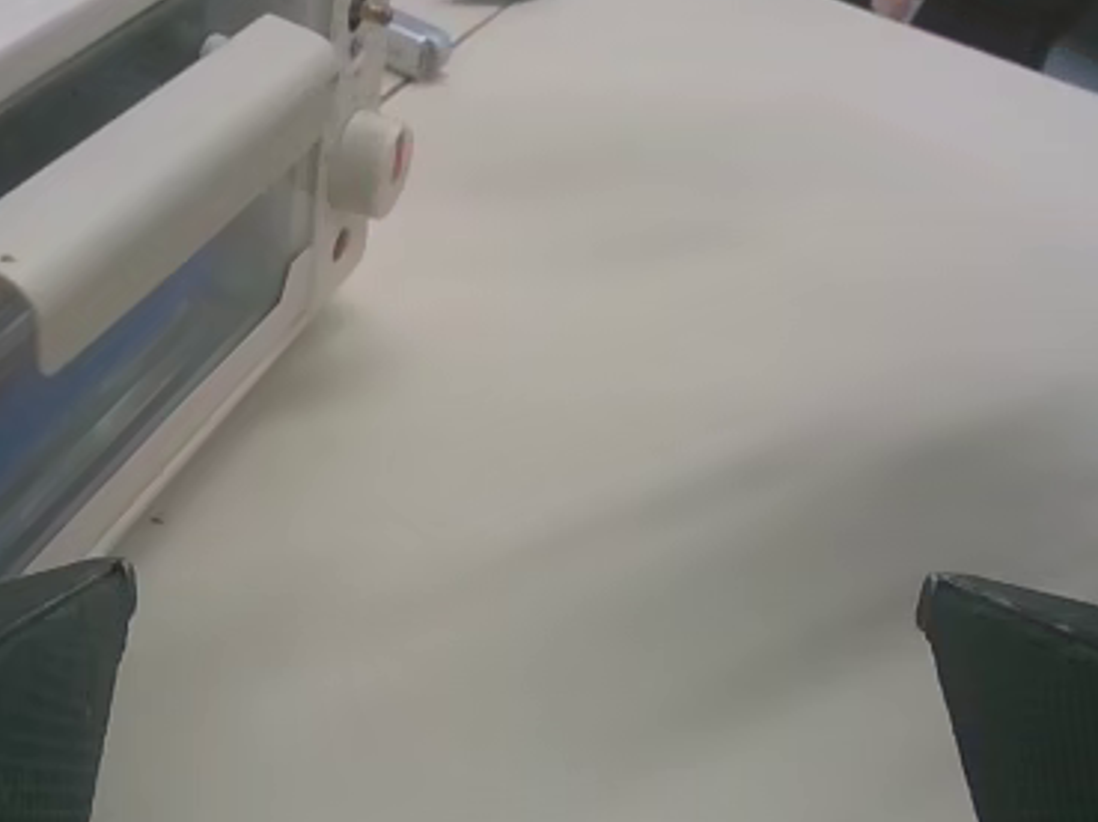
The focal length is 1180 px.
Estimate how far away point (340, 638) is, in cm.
35.7
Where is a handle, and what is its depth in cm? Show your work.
Position in the image: (138, 183)
Edges: (103, 129), (197, 248)
Size in pixels = sqrt((197 - 103)^2 + (248 - 129)^2) = 152 px
Physical size ≈ 3.0 cm
Distance = focal length * physical size / size in pixels = 1180 * 3.0 / 152 = 23.3 cm
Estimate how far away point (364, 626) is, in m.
0.361
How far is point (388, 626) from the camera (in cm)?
36.2
